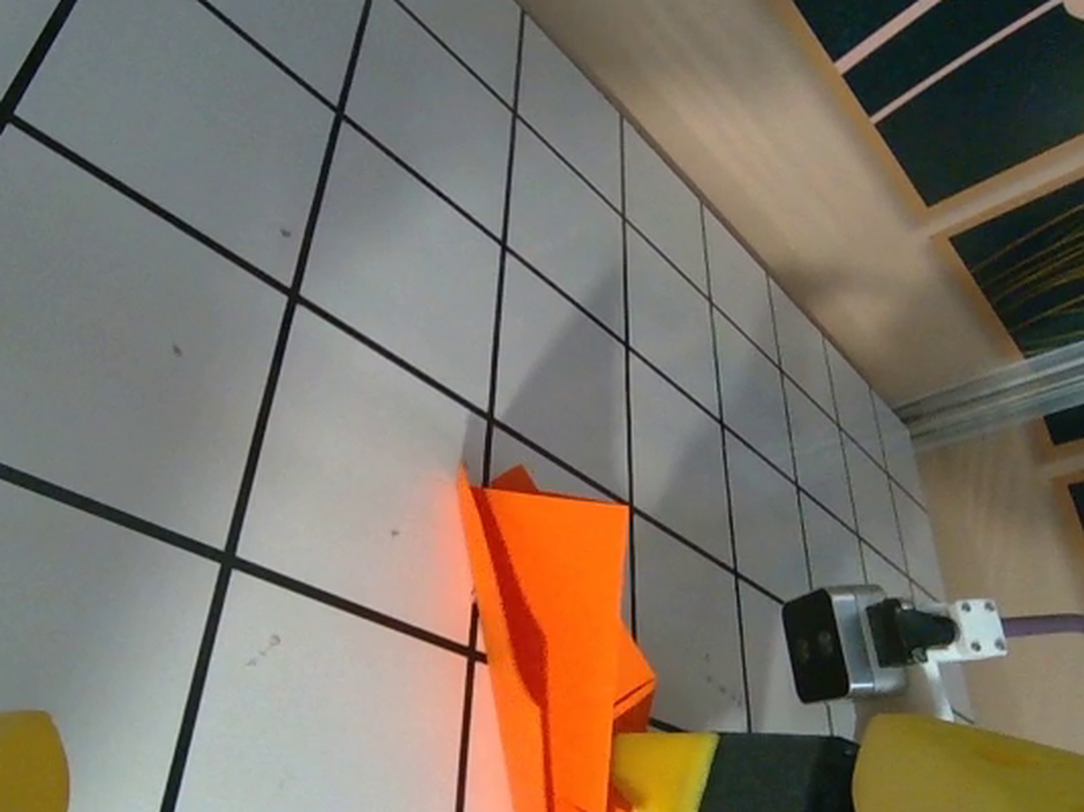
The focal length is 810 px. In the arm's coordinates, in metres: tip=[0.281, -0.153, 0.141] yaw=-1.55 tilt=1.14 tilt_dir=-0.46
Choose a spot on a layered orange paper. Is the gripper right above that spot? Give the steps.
Layered orange paper: pixel (547, 553)
Spot straight below the gripper: (33, 805)
Error right in the picture ≈ 0.133 m
Error up in the picture ≈ 0.084 m
Picture right, in the arm's axes = (cos(yaw), sin(yaw)) = (cos(-1.55), sin(-1.55)) = (0.021, -1.000)
Picture up, in the arm's axes = (-sin(yaw), cos(yaw)) = (1.000, 0.021)
Move = error right × picture right + error up × picture up = 0.133 × (0.021, -1.000) + 0.084 × (1.000, 0.021) = (0.087, -0.131) m
New position = tip + move = (0.281, -0.153) + (0.087, -0.131) = (0.368, -0.284) m
Distance to move = √(0.087² + (-0.131)²) = 0.157 m
Lined up (within 0.02 m)? 0.157 ≥ 0.02, so no
